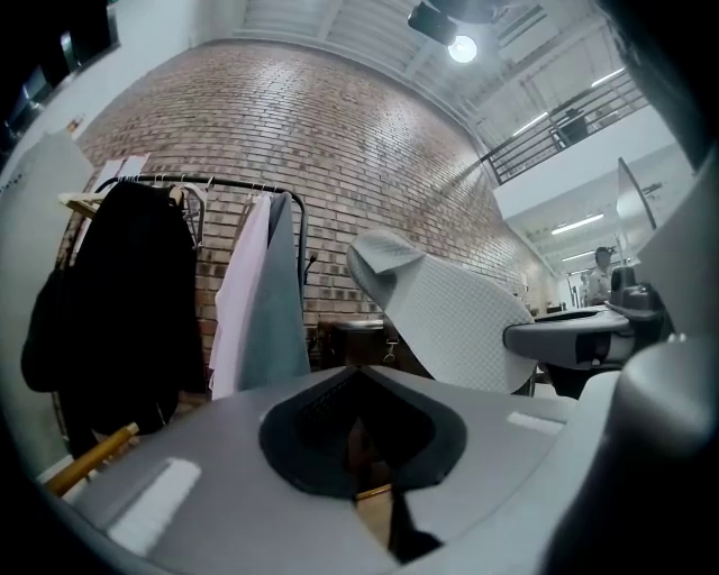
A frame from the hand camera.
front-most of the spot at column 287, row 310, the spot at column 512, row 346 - the spot at column 512, row 346
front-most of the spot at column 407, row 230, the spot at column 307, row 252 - the spot at column 307, row 252
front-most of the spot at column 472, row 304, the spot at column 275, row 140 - the spot at column 472, row 304
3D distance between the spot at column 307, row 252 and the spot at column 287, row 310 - 21.6 in
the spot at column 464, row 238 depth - 56.5 in
